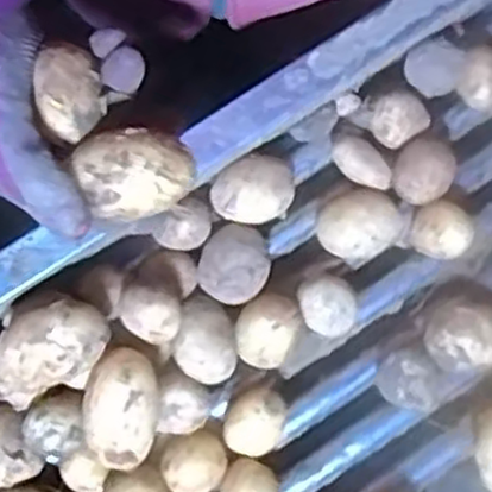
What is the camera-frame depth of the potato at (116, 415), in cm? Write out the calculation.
Edges: (127, 345), (113, 469)
Actual size across the view: about 6.6 cm
Size in the image = sqrt((127 - 113)^2 + (469 - 345)^2) = 125 px
Focal length: about 880 px
Distance from the camera = focal length * actual size / size in the image = 880 * 6.6 / 125 = 46.5 cm
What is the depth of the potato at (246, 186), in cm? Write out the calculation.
Edges: (208, 192), (295, 191)
Actual size across the view: about 5.1 cm
Size in the image = sqrt((295 - 208)^2 + (192 - 191)^2) = 87 px
Distance from the camera = focal length * actual size / size in the image = 880 * 5.1 / 87 = 51.6 cm
